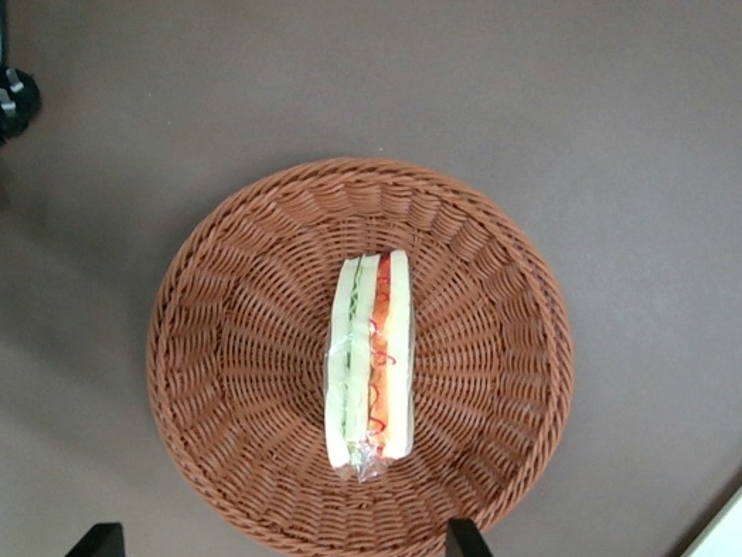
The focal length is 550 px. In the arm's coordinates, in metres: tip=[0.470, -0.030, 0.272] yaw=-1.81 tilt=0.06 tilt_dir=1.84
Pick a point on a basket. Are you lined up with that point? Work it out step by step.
Basket: at (227, 356)
Going straight down, the gripper lands at: (349, 380)
Offset right in the picture ≈ -0.100 m
Offset up in the picture ≈ -0.005 m (measured parallel to the ground, though from here the point appears above the landing spot)
Picture right, in the arm's axes = (cos(yaw), sin(yaw)) = (cos(-1.81), sin(-1.81)) = (-0.237, -0.972)
Picture up, in the arm's axes = (-sin(yaw), cos(yaw)) = (0.972, -0.237)
Move = offset right * picture right + offset up * picture up = -0.100 * (-0.237, -0.972) + (-0.005) * (0.972, -0.237) = (0.019, 0.098) m
New position = tip + move = (0.470, -0.030) + (0.019, 0.098) = (0.489, 0.068) m
Length of the move = sqrt(0.019^2 + 0.098^2) = 0.100 m
Lined up (within 0.02 m)? 0.100 >= 0.02, so no
